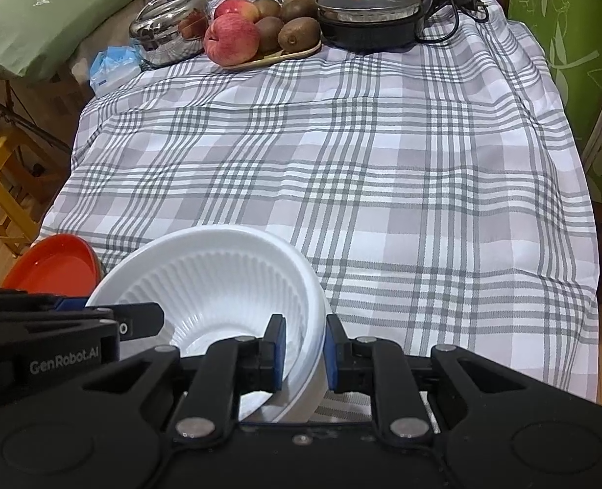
> Which one is deeper in the image, the spot at (568,185) or the spot at (499,407)?
The spot at (568,185).
> Compute the depth difference, the spot at (289,405) minus the spot at (343,482).
Approx. 75 mm.
> What's the distance to the spot at (137,313) from the camera position?
Approx. 167 mm.
> Which has the larger distance to the camera, the spot at (47,249) or the spot at (353,289)?
The spot at (47,249).
> Not the pixel distance, the real one: how far is the spot at (343,482) from the spot at (499,407)?
Approx. 34 mm.
> how far between the spot at (289,405) and the spot at (47,249)
Approx. 373 mm.
